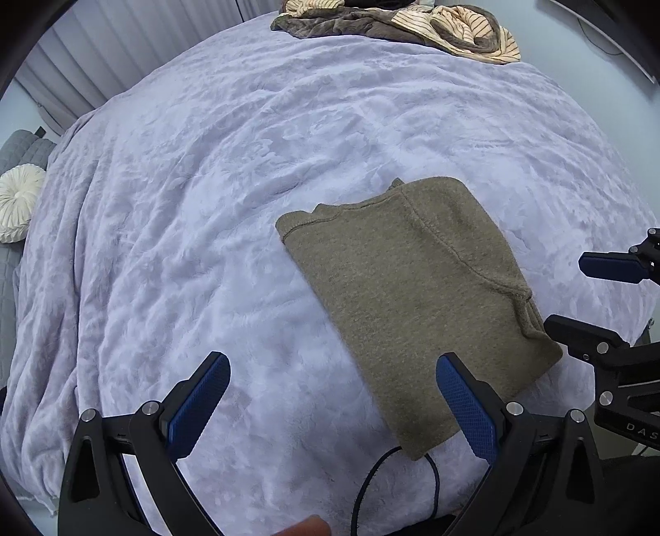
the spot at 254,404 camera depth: 244 millimeters
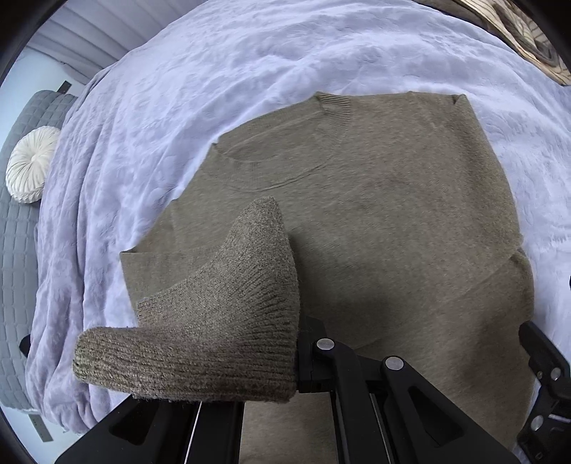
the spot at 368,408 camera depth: 48 millimeters
